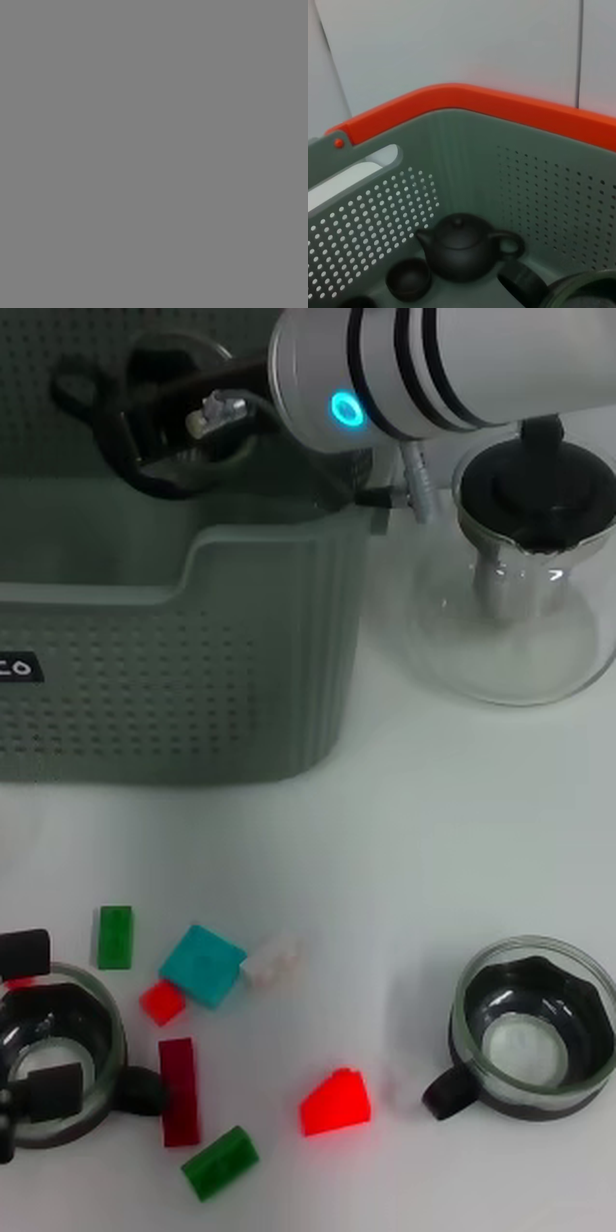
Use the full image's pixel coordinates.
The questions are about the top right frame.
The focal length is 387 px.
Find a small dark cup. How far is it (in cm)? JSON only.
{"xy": [409, 279], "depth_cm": 42.6}
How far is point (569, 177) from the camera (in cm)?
33.0
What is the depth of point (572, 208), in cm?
34.9
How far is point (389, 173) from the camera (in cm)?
39.9
